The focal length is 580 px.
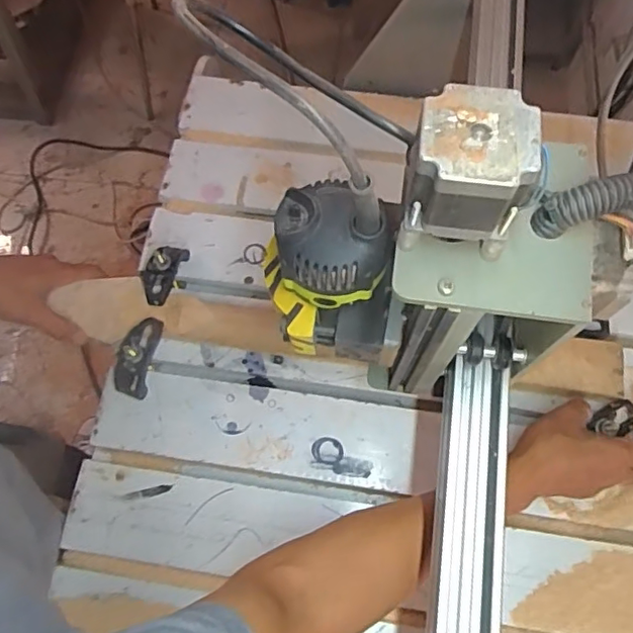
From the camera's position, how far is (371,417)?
2.030 feet

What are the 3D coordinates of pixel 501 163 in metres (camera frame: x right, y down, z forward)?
(0.085, -0.070, 0.267)

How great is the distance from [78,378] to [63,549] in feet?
3.09

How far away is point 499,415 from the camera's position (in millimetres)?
406

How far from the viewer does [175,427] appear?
625 mm

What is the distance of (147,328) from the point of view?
2.073ft

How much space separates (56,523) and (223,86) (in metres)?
0.57

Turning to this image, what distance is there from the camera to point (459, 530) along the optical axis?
1.290ft

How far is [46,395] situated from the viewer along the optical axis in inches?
56.51

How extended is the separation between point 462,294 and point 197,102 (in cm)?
57.8

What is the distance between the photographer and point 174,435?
0.62m

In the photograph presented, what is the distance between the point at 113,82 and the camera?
177.1cm

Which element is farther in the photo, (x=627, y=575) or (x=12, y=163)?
(x=12, y=163)

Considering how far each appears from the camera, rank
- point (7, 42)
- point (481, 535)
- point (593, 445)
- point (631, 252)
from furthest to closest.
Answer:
point (7, 42), point (593, 445), point (481, 535), point (631, 252)

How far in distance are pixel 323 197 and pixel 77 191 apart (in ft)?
4.77

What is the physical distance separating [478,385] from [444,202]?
178 mm

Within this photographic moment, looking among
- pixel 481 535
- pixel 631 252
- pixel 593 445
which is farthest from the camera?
pixel 593 445

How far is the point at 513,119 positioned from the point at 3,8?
1807mm

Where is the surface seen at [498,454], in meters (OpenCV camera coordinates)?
(0.124, 0.095, 0.398)

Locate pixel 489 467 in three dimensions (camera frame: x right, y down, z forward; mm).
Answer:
(119, 104, 398)

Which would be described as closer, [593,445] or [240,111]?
[593,445]

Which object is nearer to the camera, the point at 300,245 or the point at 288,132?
the point at 300,245

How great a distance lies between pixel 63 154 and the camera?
1666 mm
